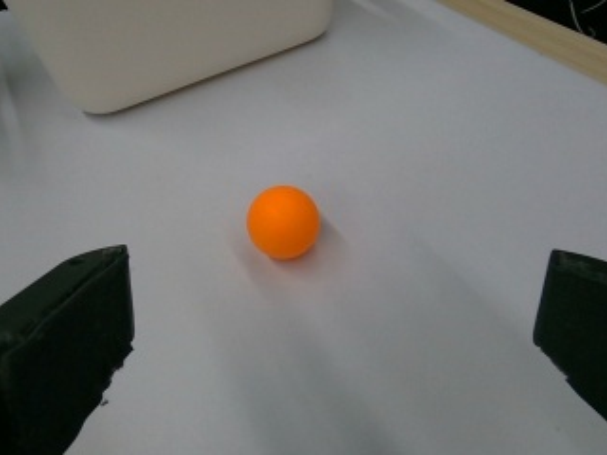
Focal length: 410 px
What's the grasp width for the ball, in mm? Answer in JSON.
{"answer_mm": 39}

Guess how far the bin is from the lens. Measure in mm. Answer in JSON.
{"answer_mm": 305}

